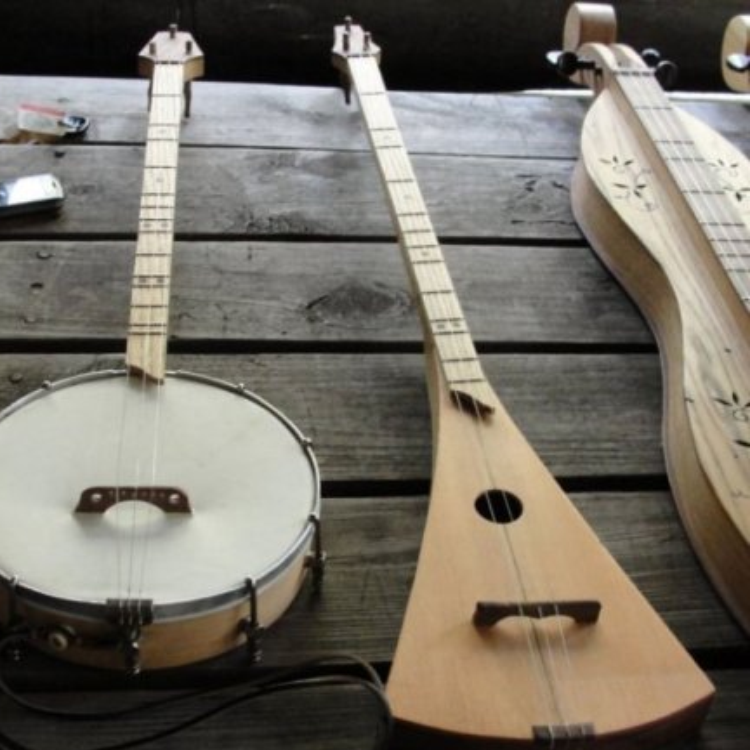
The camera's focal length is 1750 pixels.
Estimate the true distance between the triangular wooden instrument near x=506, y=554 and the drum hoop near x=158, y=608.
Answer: 1.0 ft
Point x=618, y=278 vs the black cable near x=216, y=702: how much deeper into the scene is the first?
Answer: 1.5 ft
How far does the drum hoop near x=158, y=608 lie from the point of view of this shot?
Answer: 4.3 ft
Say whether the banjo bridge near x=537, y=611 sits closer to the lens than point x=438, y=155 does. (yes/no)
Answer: yes
